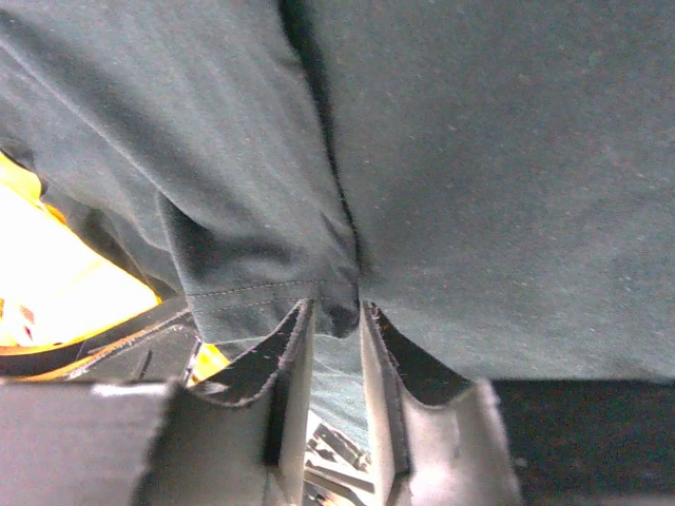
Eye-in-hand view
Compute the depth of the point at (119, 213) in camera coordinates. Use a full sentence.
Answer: From the viewpoint of this photo, the point at (119, 213) is 22.0 cm away.
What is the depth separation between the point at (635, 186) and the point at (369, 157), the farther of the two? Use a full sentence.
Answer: In this image, the point at (369, 157) is behind the point at (635, 186) by roughly 3.2 cm.
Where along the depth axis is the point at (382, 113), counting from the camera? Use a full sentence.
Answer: The range from the camera to the point at (382, 113) is 10.5 cm.
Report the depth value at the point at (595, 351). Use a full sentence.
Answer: The distance from the camera to the point at (595, 351) is 11.9 cm.
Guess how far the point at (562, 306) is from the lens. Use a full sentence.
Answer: The range from the camera to the point at (562, 306) is 11.4 cm.
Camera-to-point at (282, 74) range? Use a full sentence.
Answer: The point at (282, 74) appears at a camera distance of 11.0 cm.
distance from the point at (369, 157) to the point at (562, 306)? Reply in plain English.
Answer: Straight-line distance, the point at (369, 157) to the point at (562, 306): 6.8 cm.
